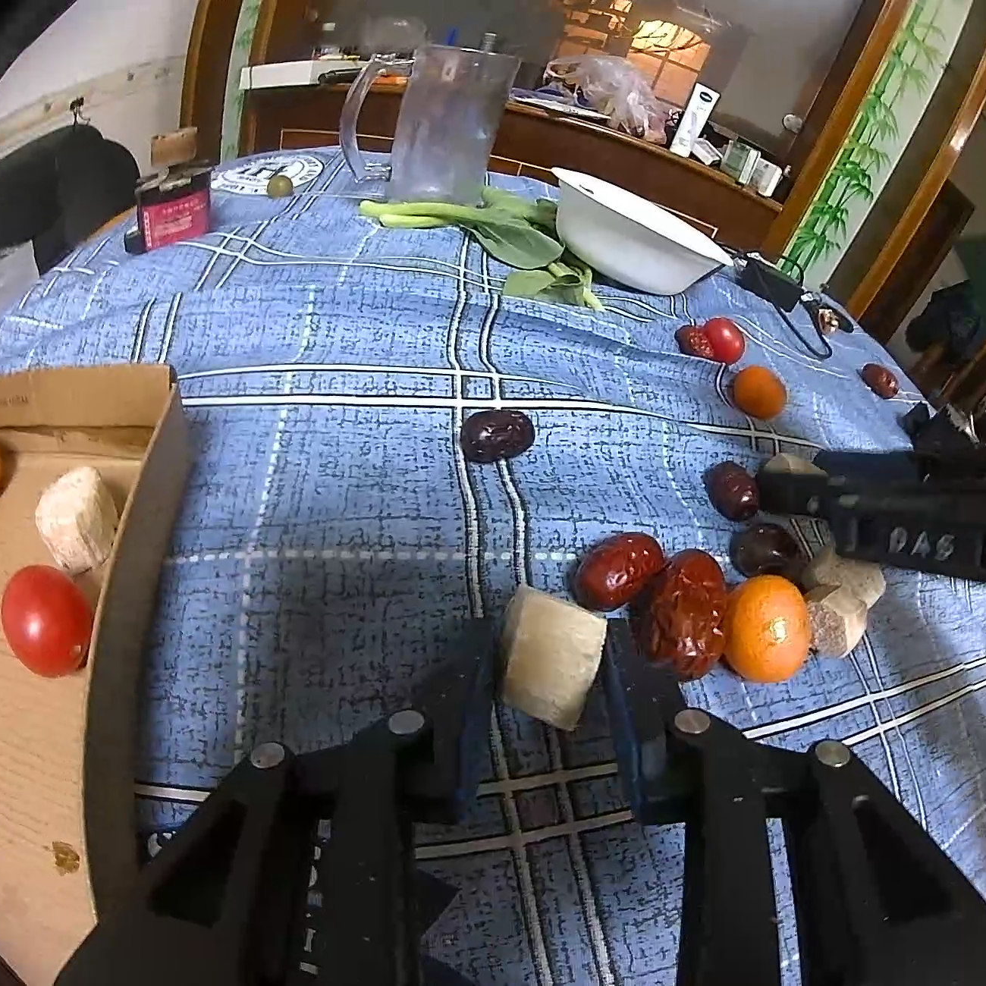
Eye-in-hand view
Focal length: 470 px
Operator: Towing the pale beige chunk and the dark date away from the lens together, is the pale beige chunk the trailing one?
Robot: yes
Operator: Flicking between left and right images of a stereo camera here, which would appear to jump less: the dark date or the pale beige chunk?
Robot: the dark date
